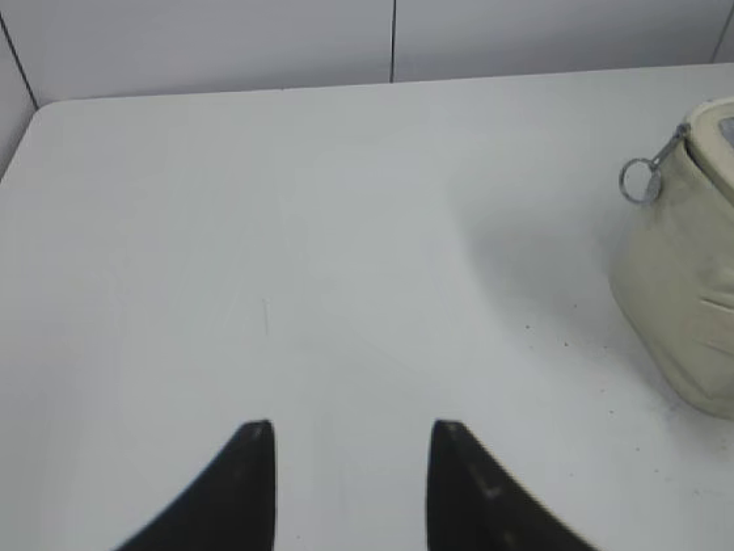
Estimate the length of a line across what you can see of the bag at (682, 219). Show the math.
Actual size ≈ 17.3 cm
Edge pixels: (682, 122), (682, 398)
Apparent size = 398 - 122 = 276 px
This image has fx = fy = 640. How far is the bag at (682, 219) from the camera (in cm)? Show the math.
Distance = focal length · actual size / apparent size = 640 · 17.3 / 276 = 40.1 cm
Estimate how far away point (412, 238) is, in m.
0.538
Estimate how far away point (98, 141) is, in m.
0.649
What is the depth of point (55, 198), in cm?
58.7
